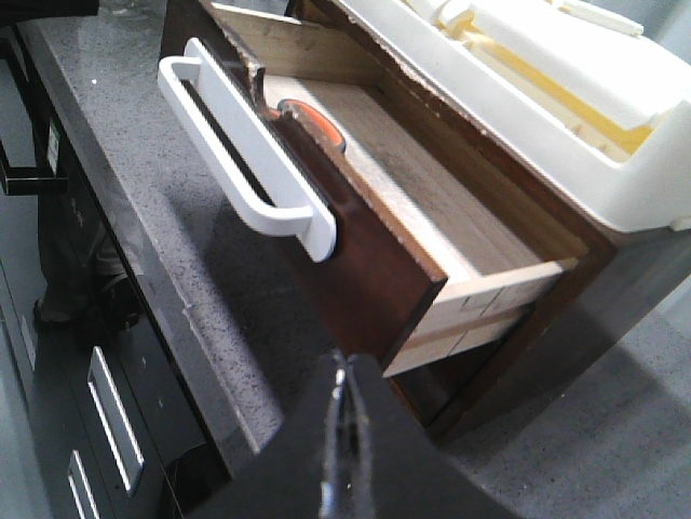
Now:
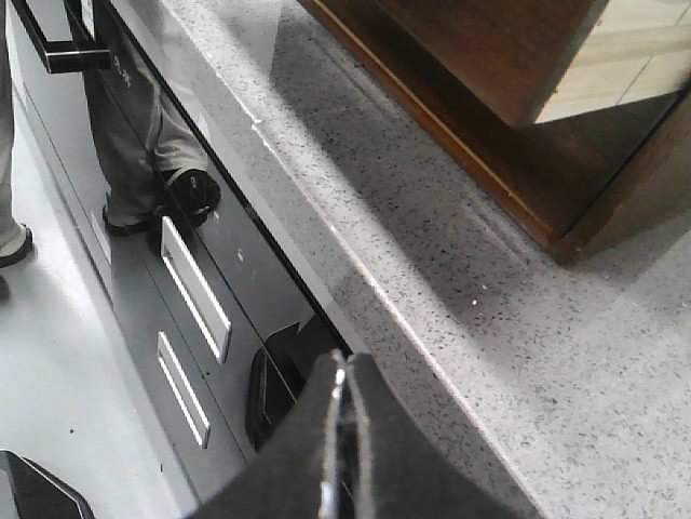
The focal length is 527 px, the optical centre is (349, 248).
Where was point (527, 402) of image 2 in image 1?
out of view
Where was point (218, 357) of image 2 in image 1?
[128, 490]
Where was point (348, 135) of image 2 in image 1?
[264, 319]
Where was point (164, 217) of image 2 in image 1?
[95, 347]
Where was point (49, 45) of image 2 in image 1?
[11, 171]
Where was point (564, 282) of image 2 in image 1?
hidden
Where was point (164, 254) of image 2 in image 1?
[90, 379]
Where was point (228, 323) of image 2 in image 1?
[142, 461]
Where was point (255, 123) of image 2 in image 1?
[186, 308]
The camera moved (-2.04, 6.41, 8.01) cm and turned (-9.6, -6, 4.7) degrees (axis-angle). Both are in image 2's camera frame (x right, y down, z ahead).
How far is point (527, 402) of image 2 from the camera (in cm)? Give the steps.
Same point in image 1: out of view, so can't triangulate
Estimated depth ~ 25.0 cm
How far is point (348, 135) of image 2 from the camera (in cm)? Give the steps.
Same point in image 1: (264, 319)
Lens distortion: small
Without the rotation = (264, 319) rotated by (9.6, 6, -4.7) degrees = (323, 234)
Shift in y = 234 - 135 = 99 px
Pixels from centre = 234 - 248 = -14 px
Depth = (focal length * move down - pixels from centre * move ahead) / shift = (527 * 6.41 - (-14) * 8.01) / 99 = (3378.07 - (-112.14)) / 99 = 3490.21 / 99 = 35.3 cm
